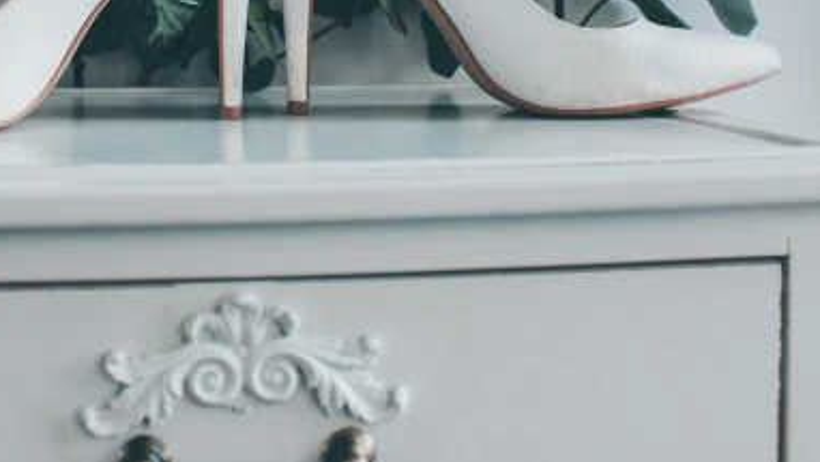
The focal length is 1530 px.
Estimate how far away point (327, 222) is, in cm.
53.4
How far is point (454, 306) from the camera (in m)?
0.544
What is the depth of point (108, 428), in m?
0.530
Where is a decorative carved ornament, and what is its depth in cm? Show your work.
Position in the image: (241, 372)
Edge pixels: (108, 377), (404, 390)
Apparent size = sqrt((404 - 108)^2 + (390 - 377)^2) = 296 px
True size ≈ 10.4 cm
Depth = focal length * true size / apparent size = 1530 * 10.4 / 296 = 53.8 cm
